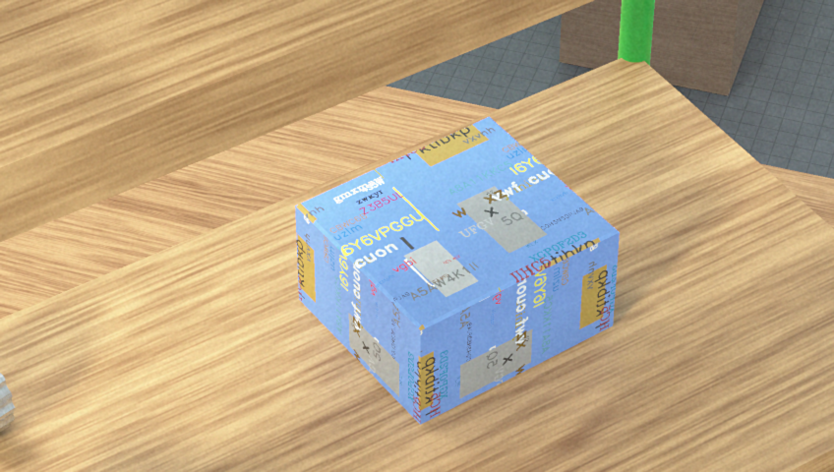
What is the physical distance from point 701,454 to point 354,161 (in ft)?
1.44

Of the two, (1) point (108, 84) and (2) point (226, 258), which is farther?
(2) point (226, 258)

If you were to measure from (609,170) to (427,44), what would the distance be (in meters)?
0.27

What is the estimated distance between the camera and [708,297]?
0.74 m

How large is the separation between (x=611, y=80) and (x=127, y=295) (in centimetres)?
16.9

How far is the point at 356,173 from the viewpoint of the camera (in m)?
0.78

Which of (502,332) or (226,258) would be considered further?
(226,258)

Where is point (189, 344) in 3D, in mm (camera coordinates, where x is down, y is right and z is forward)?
(30, -62, 725)

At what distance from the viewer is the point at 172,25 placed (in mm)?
503

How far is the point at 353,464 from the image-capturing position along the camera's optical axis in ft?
2.27

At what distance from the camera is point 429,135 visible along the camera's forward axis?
1.13 m

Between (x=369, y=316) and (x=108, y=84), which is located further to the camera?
(x=369, y=316)

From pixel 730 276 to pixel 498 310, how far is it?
8.5cm

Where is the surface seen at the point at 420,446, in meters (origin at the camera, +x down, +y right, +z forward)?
(0.055, 0.001, 0.697)

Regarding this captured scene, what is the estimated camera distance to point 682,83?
2.61 meters

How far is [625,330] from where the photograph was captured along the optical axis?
28.70 inches

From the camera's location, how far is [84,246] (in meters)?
1.07
